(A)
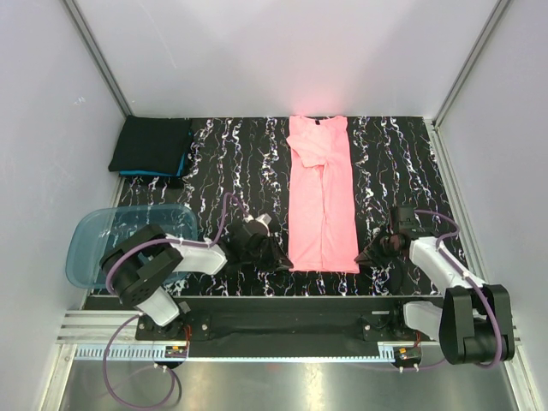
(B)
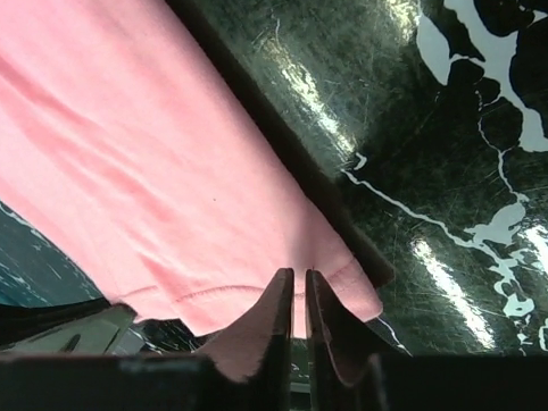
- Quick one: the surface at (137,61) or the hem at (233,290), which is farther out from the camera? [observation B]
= hem at (233,290)
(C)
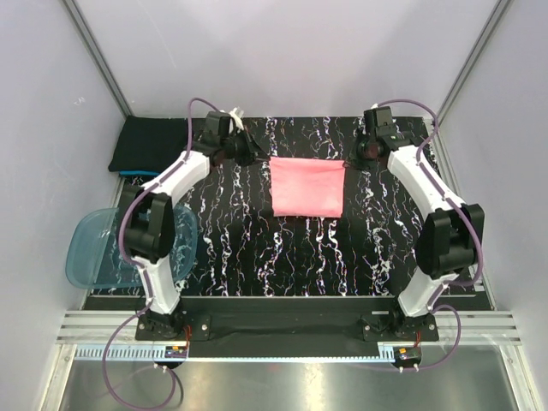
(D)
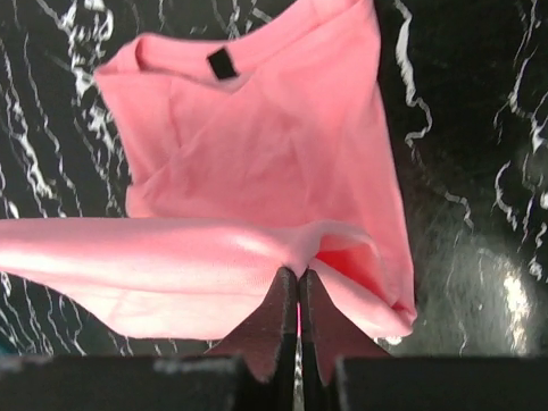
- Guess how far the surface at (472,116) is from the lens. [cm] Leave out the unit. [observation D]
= 25.7
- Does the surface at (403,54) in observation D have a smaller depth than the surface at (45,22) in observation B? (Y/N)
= N.
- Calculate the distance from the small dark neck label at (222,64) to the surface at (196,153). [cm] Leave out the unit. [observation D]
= 6.8
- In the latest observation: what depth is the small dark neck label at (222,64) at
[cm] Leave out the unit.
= 31.8
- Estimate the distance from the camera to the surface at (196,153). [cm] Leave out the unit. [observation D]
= 33.9
